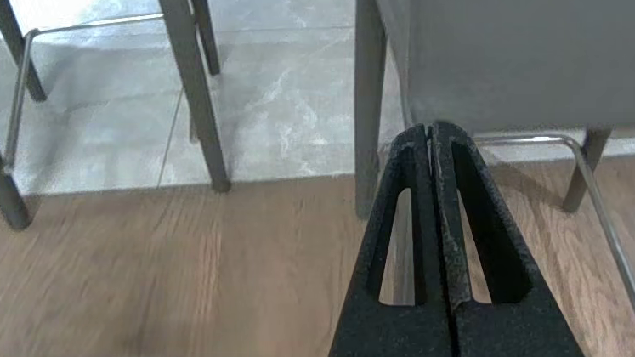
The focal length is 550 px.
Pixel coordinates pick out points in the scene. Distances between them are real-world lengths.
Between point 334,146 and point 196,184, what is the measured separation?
278 mm

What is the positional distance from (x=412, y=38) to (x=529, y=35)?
63 mm

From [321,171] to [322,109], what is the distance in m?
0.201

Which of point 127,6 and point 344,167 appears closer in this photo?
point 344,167

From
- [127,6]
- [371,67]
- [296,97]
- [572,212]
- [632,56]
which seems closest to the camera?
[632,56]

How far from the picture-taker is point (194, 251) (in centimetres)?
96.0

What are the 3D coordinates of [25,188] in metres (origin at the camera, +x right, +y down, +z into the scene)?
(-0.534, 0.016, 1.086)

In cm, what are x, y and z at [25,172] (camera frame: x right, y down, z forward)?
(-54.8, -1.2, 111.8)

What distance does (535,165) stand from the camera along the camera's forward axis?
3.480 ft

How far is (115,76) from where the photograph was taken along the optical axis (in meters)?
1.354

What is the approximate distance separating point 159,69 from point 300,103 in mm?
377

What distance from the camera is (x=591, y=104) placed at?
317 millimetres

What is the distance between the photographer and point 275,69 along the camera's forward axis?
1352mm

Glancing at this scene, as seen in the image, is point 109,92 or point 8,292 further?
point 109,92

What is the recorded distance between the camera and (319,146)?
1134 millimetres

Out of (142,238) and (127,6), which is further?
(127,6)

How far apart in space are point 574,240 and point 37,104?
1.151m

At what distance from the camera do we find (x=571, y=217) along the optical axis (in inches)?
37.71

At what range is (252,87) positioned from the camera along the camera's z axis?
1.300 meters

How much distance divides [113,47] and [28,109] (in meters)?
0.284

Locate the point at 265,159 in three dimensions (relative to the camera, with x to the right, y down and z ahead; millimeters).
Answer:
(-99, -39, 1116)

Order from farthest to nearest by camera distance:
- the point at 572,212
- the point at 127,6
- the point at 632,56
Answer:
the point at 127,6 > the point at 572,212 > the point at 632,56

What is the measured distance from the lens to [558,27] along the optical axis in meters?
0.280
